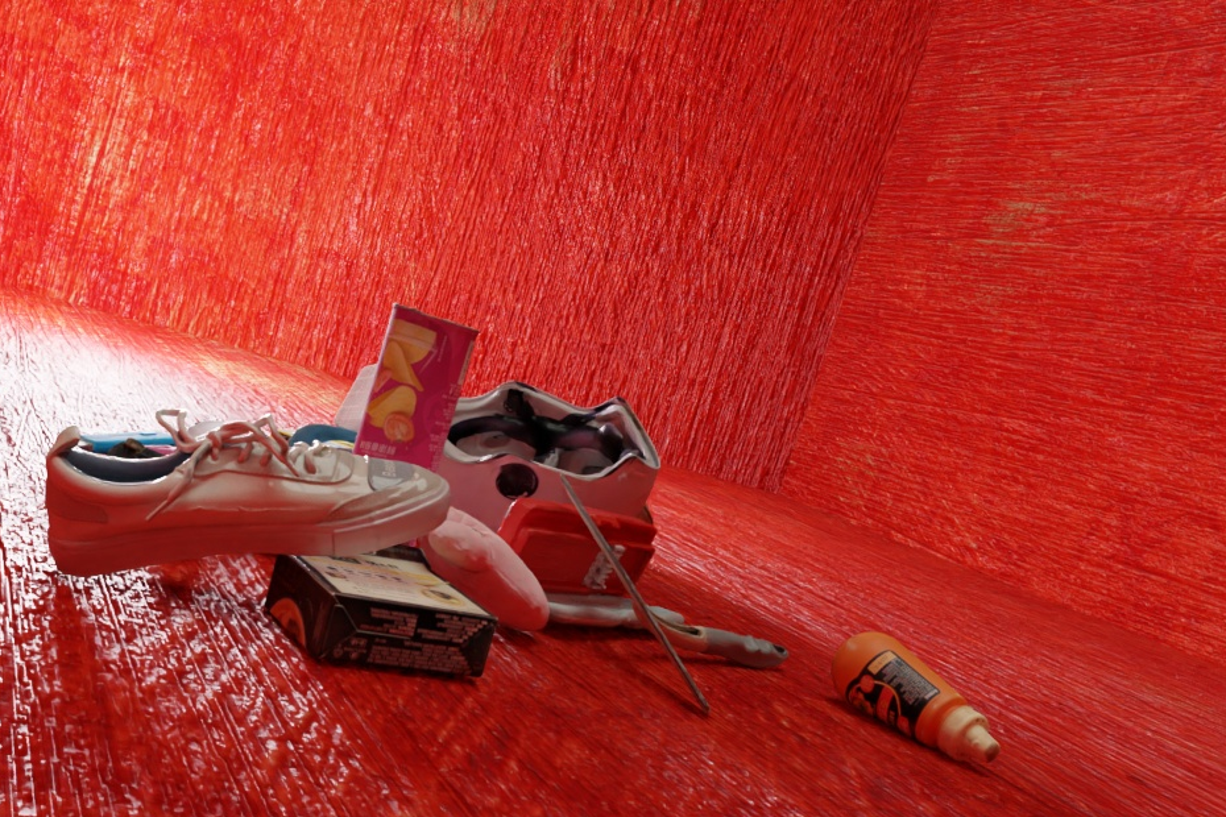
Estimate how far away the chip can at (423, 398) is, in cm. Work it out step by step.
Edges: (436, 317), (393, 461)
Physical size across the view: about 11.6 cm
Apparent size = sqrt((436 - 393)^2 + (461 - 317)^2) = 150 px
Focal length: about 1210 px
Depth = focal length * physical size / apparent size = 1210 * 11.6 / 150 = 93.6 cm
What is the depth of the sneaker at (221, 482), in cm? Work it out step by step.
Edges: (45, 508), (441, 477)
Physical size across the view: about 24.2 cm
Apparent size = sqrt((441 - 45)^2 + (508 - 477)^2) = 397 px
Depth = focal length * physical size / apparent size = 1210 * 24.2 / 397 = 73.8 cm
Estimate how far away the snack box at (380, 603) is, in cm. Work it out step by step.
Edges: (264, 598), (496, 625)
Physical size across the view: about 14.8 cm
Apparent size = sqrt((496 - 264)^2 + (625 - 598)^2) = 234 px
Depth = focal length * physical size / apparent size = 1210 * 14.8 / 234 = 76.5 cm
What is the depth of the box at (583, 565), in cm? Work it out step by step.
Edges: (497, 532), (655, 532)
Physical size across the view: about 13.4 cm
Apparent size = 655 - 497 = 158 px
Depth = focal length * physical size / apparent size = 1210 * 13.4 / 158 = 102.6 cm
